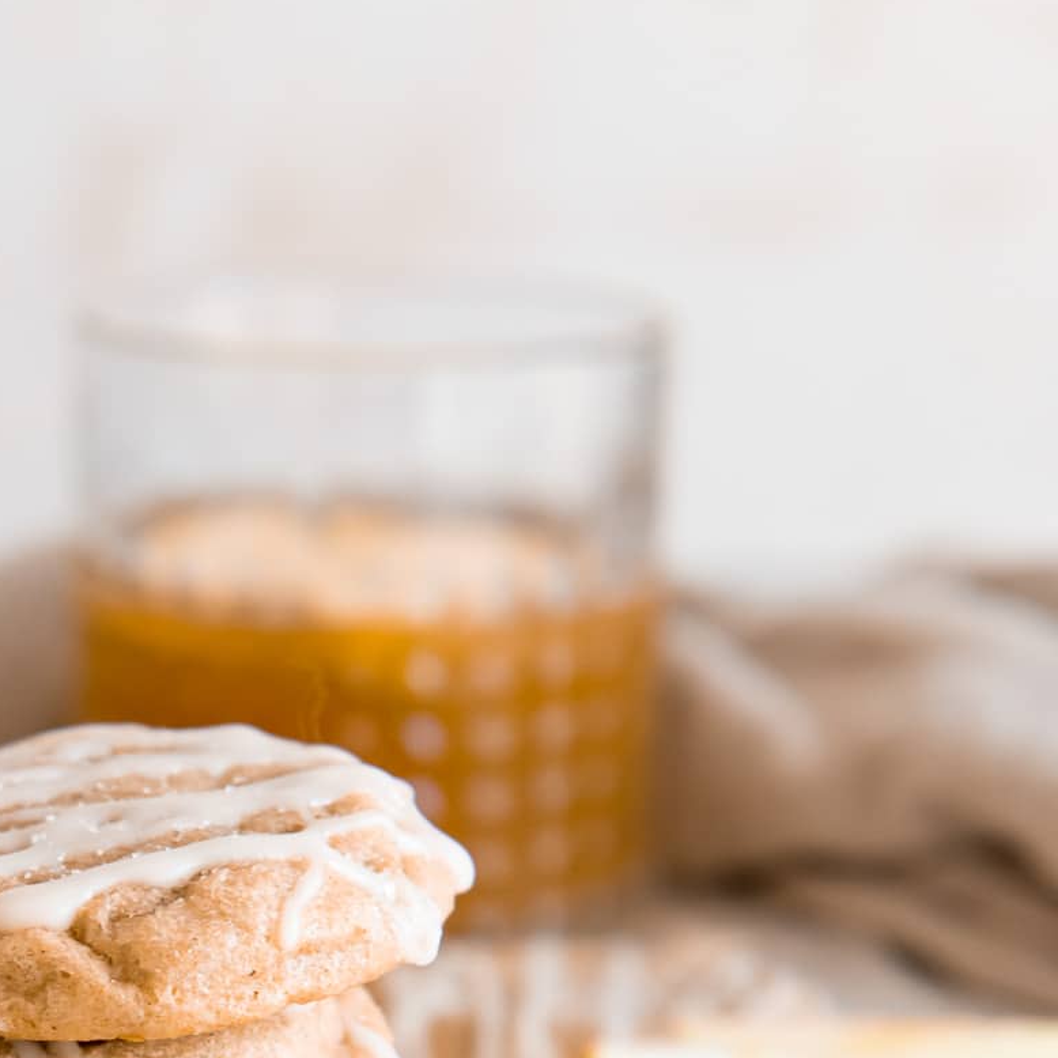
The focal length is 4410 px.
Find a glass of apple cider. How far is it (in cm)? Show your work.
Pixel: (392, 552)
Opposite edges: (113, 303), (647, 778)
Size in pixels = sqrt((647 - 113)^2 + (778 - 303)^2) = 715 px
Actual size: about 10.5 cm
Distance from the camera = focal length * actual size / size in pixels = 4410 * 10.5 / 715 = 64.8 cm
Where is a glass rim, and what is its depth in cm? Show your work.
Pixel: (354, 316)
Opposite edges: (75, 316), (662, 321)
Size in pixels = sqrt((662 - 75)^2 + (321 - 316)^2) = 587 px
Actual size: about 9.4 cm
Distance from the camera = focal length * actual size / size in pixels = 4410 * 9.4 / 587 = 70.6 cm
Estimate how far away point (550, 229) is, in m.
0.81
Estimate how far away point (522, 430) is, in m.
0.65
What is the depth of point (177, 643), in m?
0.63
